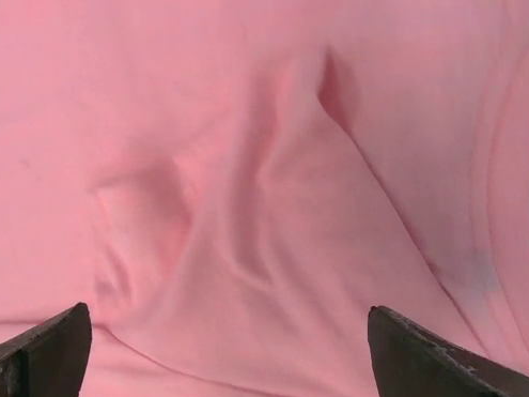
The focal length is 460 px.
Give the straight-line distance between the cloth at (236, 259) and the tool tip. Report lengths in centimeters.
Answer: approx 7.4 cm
